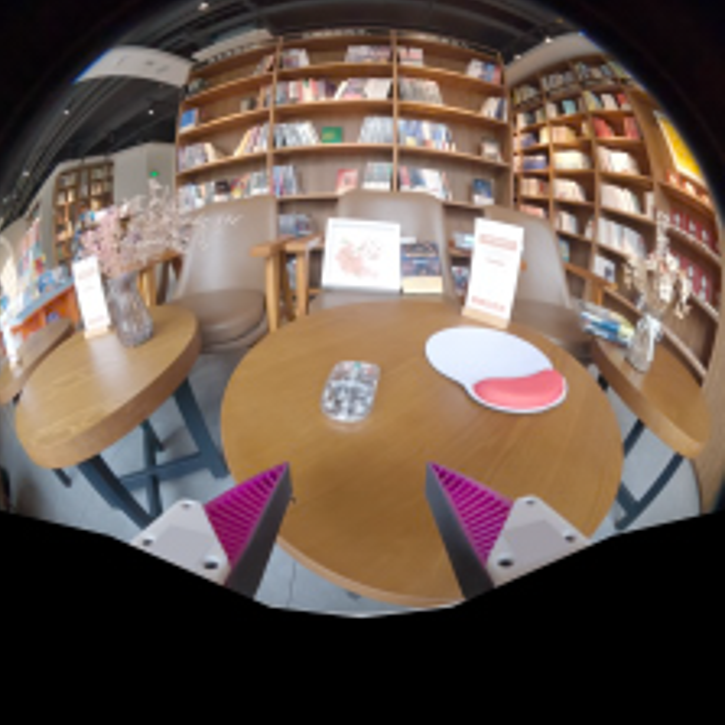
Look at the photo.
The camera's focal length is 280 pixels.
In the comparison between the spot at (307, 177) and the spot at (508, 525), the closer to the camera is the spot at (508, 525).
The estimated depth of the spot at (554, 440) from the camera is 28.3 centimeters.
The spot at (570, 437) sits 28.4 centimeters from the camera.
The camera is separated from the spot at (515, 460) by 26.4 centimeters.
